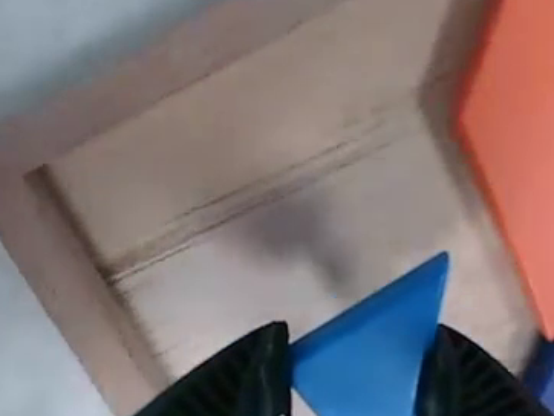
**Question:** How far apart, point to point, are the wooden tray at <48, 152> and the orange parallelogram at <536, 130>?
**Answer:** 8.6 cm

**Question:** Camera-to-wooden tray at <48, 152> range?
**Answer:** 12.8 cm

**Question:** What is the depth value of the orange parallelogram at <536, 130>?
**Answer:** 11.9 cm

